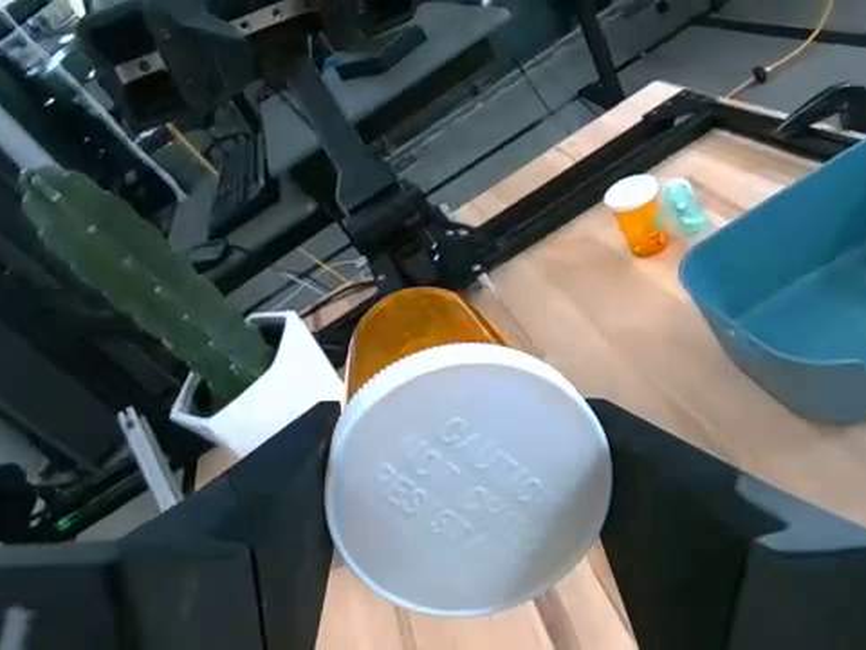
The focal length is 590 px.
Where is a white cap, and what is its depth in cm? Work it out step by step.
Pixel: (469, 479)
Opposite edges: (329, 480), (610, 480)
Apparent size = 610 - 329 = 281 px
Physical size: about 4.2 cm
Depth = focal length * physical size / apparent size = 590 * 4.2 / 281 = 8.8 cm
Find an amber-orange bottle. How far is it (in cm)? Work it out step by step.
Pixel: (439, 434)
Opposite edges: (335, 431), (610, 489)
Apparent size = sqrt((610 - 335)^2 + (489 - 431)^2) = 281 px
Physical size: about 4.3 cm
Depth = focal length * physical size / apparent size = 590 * 4.3 / 281 = 9.0 cm
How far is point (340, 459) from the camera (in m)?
0.086
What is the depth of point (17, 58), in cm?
303.0
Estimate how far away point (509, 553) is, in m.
0.090
